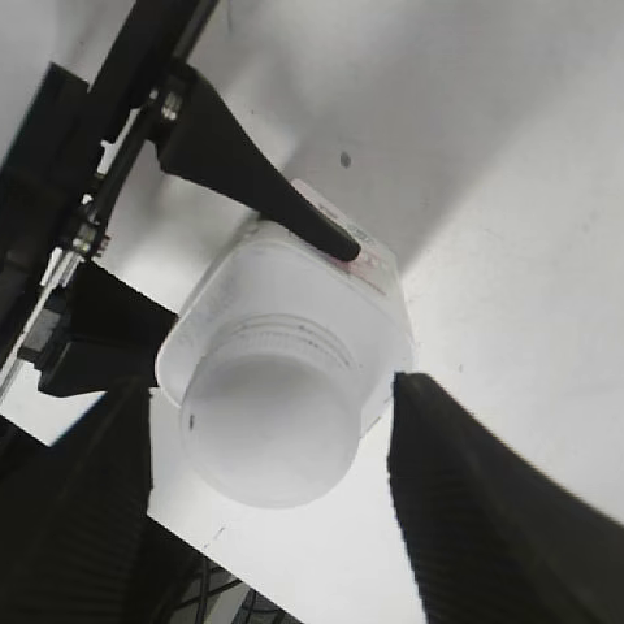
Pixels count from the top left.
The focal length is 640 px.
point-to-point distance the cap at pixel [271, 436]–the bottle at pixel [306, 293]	3.6cm
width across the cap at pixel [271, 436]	3.7cm
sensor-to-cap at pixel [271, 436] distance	13.2cm
